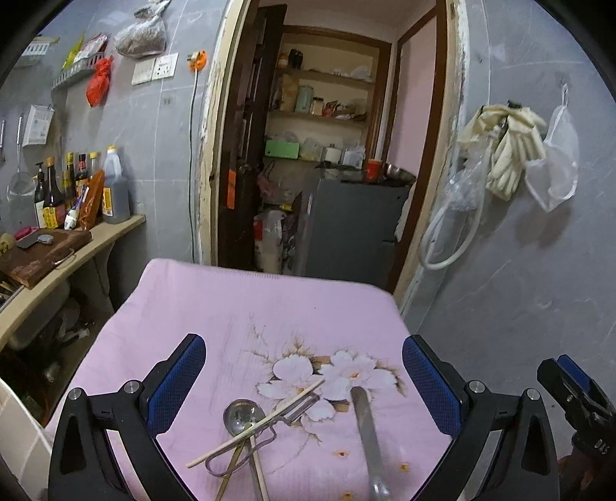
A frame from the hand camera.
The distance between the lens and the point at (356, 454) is 18.4 cm.
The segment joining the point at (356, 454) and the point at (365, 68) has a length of 217.6 cm.
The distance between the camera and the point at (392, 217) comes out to 106.4 cm.
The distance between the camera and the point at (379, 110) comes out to 144.9 cm.
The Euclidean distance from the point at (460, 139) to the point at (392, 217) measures 58.2 cm.
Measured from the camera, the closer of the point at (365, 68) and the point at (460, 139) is the point at (460, 139).
